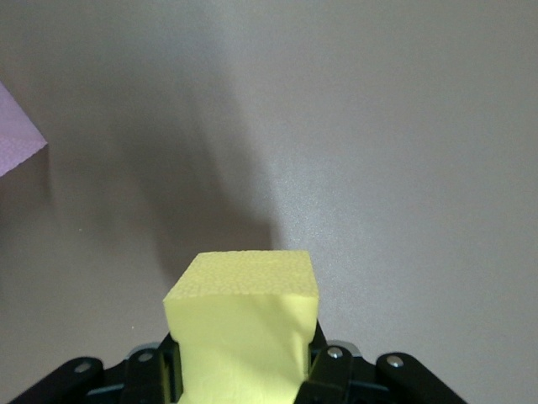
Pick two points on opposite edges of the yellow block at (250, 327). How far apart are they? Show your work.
True size: about 5.4 cm
Edges: (169, 327), (314, 327)
Size in the image = 314 - 169 = 145 px
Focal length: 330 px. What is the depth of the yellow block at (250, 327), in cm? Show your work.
Distance = focal length * true size / size in the image = 330 * 5.4 / 145 = 12.3 cm
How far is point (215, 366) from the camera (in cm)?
12.1
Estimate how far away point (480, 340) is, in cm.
24.9
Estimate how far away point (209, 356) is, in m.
0.121
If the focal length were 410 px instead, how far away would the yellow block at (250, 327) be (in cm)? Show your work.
Distance = focal length * true size / size in the image = 410 * 5.4 / 145 = 15.3 cm
